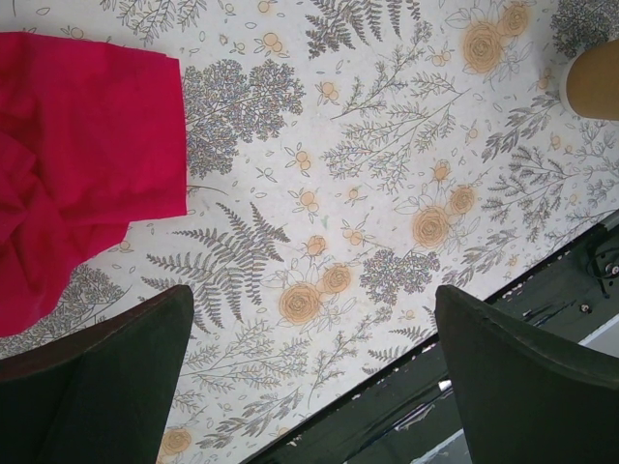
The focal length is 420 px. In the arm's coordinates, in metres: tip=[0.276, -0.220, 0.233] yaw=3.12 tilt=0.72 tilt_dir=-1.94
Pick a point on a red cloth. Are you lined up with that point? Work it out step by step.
Red cloth: at (25, 193)
Going straight down, the gripper lands at: (246, 207)
Error right in the image ≈ -0.154 m
Error up in the image ≈ 0.018 m
Image right, in the arm's axes = (cos(yaw), sin(yaw)) = (cos(3.12), sin(3.12)) = (-1.000, 0.022)
Image up, in the arm's axes = (-sin(yaw), cos(yaw)) = (-0.022, -1.000)
Move = error right × image right + error up × image up = -0.154 × (-1.000, 0.022) + 0.018 × (-0.022, -1.000) = (0.154, -0.021) m
Goal = tip + move = (0.276, -0.220) + (0.154, -0.021) = (0.430, -0.241) m
Distance to move = √(0.154² + (-0.021)²) = 0.155 m
Lined up (within 0.02 m)? 0.155 ≥ 0.02, so no
